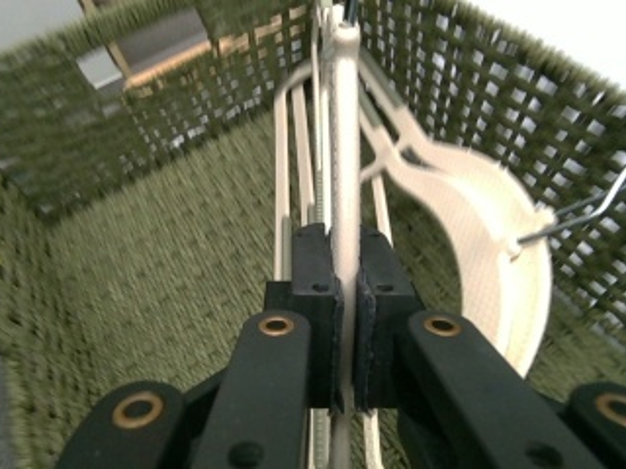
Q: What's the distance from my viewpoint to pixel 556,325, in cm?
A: 22.8 centimeters.
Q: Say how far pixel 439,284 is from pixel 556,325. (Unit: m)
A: 0.062 meters.
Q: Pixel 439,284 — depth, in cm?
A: 24.6 centimeters.
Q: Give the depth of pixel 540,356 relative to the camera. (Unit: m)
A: 0.220 meters.
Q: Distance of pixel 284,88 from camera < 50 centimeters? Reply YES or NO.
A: YES.
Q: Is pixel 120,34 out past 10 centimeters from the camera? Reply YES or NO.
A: YES.
